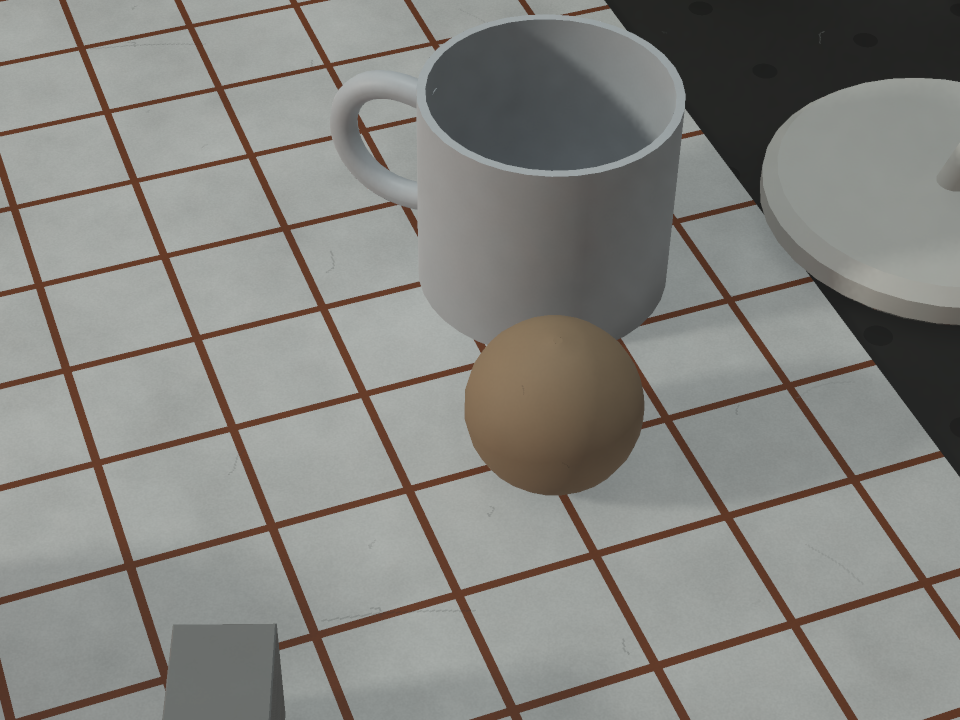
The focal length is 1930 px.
Is the point at (701, 192) at a shallower depth than the mug @ (532, 219)? Return a boolean.
False
how far between the ball @ (554, 405) and the mug @ (532, 219)
I need it in millimetres. Tell me briefly.
Looks like 73 mm.
What's the as-the-crow-flies distance from the point at (625, 334) to the point at (239, 176)? I need it in millimetres. Tell me briefly.
~165 mm
Let me know the depth of the ball @ (554, 405). I need it in millimetres. Tell me briefly.
It's roughly 580 mm from the lens.
The point at (517, 4) and the point at (701, 192): distance? I need it in millimetres. Tell me briefly.
Estimated: 141 mm.
Not the pixel distance, the real one: how far is the point at (182, 406) from the point at (27, 258)? I need it in millimetres. Tell me briefly.
Roughly 97 mm.
Distance of the point at (644, 207) from the lens? I need it in millimetres. Tell me briefly.
I'd estimate 635 mm.
Could you estimate how far the point at (625, 334) is from the camera? I need it in millimetres. Tell me briefly.
That's 672 mm.
